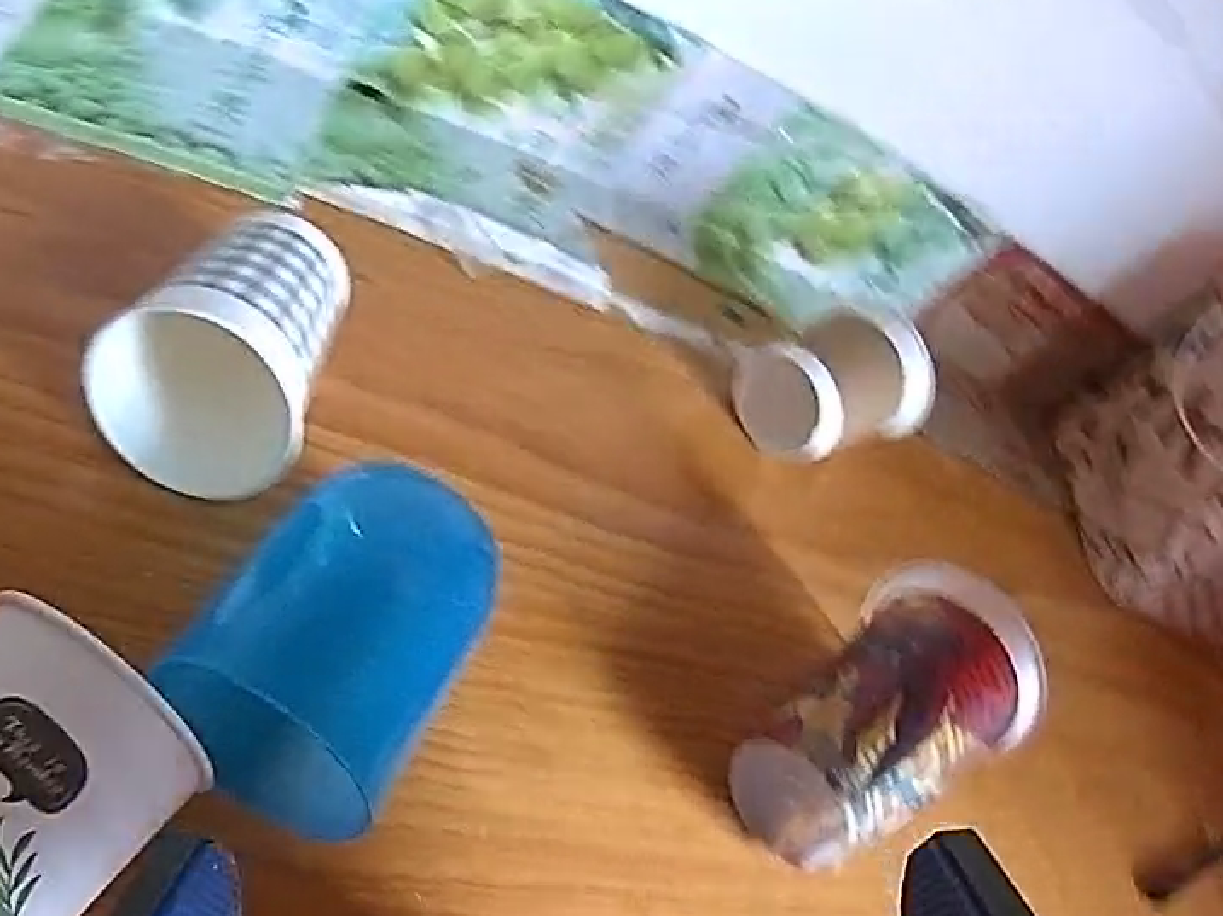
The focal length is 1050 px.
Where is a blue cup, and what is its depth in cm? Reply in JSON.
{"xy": [306, 681], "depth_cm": 25.3}
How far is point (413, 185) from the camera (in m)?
0.459
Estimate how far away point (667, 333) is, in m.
0.503
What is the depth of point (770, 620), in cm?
44.1
